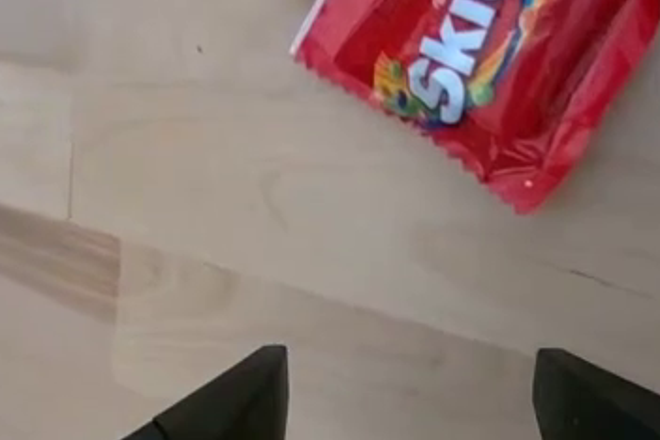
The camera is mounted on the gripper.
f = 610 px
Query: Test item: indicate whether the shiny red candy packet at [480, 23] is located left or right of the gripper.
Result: Right.
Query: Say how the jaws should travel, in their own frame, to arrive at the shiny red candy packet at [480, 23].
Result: 1.4 cm right / 5.7 cm up / 3.3 cm forward.
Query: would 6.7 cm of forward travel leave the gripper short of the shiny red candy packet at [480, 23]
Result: No.
